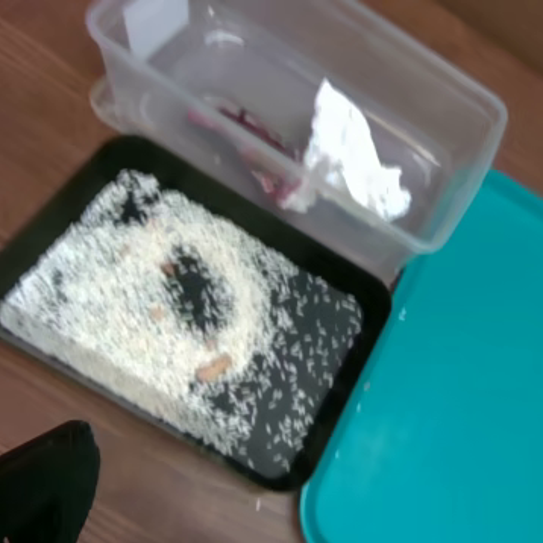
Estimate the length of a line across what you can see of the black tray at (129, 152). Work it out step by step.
True size ≈ 28.1 cm
Edges: (34, 217), (347, 393)
Size in the image = √((347 − 34)² + (393 − 217)²) = 359 px
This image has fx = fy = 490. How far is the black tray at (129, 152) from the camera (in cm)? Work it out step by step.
Depth = focal length × true size ÷ size in the image = 490 × 28.1 ÷ 359 = 38.4 cm
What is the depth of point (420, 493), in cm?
39.8
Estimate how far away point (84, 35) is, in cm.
46.6
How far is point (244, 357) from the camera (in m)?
0.398
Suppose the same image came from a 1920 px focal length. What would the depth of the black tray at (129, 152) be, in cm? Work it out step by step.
Depth = focal length × true size ÷ size in the image = 1920 × 28.1 ÷ 359 = 150.3 cm
